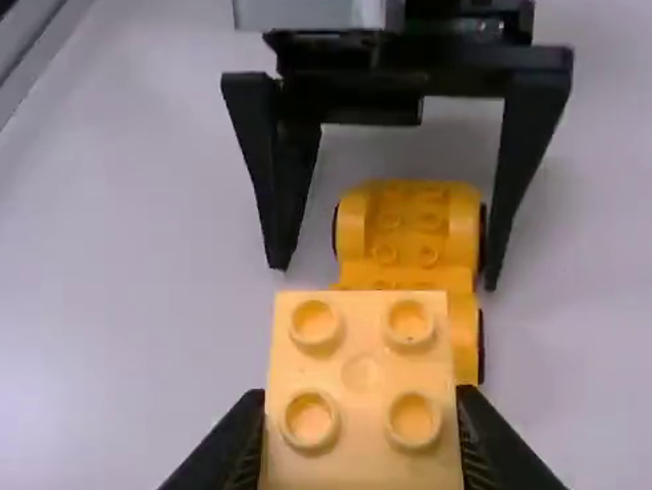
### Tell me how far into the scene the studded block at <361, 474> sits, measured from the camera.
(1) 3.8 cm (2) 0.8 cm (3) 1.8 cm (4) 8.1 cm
4

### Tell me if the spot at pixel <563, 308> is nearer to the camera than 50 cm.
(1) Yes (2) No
1

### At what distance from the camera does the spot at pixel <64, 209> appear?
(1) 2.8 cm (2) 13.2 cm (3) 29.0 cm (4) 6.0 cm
3

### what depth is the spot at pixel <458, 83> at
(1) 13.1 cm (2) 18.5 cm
2

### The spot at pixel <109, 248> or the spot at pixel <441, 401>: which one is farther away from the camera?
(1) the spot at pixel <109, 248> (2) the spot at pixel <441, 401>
1

